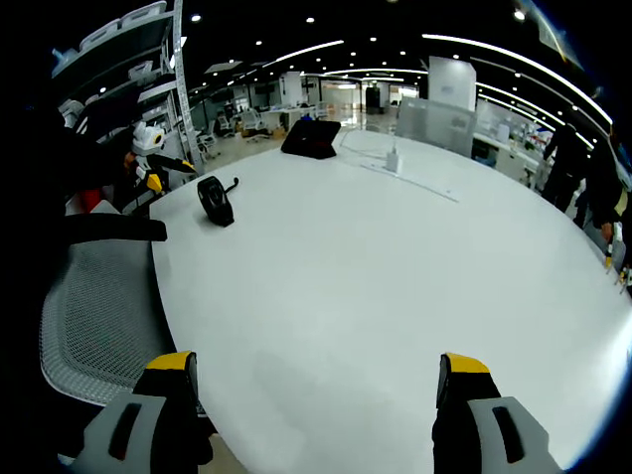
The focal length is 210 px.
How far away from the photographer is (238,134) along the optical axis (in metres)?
4.346

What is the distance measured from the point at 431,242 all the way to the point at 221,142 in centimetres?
482.1

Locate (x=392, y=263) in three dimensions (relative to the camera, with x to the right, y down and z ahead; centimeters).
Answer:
(10.1, 3.5, 26.6)

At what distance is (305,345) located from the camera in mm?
191

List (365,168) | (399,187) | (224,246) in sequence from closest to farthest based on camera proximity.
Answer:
(224,246)
(399,187)
(365,168)

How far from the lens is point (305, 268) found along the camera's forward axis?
0.272 metres

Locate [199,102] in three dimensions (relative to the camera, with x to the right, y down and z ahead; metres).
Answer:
(-3.099, -3.657, 4.157)

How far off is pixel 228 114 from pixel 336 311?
6069mm

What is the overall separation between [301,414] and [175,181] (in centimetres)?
147.7

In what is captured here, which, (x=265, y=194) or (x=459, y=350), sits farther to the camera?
(x=265, y=194)

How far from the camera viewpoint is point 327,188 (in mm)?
450

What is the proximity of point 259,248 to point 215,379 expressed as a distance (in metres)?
0.196

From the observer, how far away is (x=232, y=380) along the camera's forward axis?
0.161m

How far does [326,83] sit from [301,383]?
644.2 centimetres

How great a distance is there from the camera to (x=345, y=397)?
14.5 cm

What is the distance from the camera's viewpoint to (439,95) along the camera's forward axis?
297.8cm

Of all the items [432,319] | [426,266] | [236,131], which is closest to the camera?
[432,319]

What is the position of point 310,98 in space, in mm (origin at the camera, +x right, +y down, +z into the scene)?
(-159, -3839, 4930)

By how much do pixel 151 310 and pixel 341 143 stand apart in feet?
2.580

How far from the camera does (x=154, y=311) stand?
23.6cm

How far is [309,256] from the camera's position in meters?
0.289

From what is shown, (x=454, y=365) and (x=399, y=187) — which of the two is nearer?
(x=454, y=365)

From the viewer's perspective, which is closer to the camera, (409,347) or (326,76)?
(409,347)
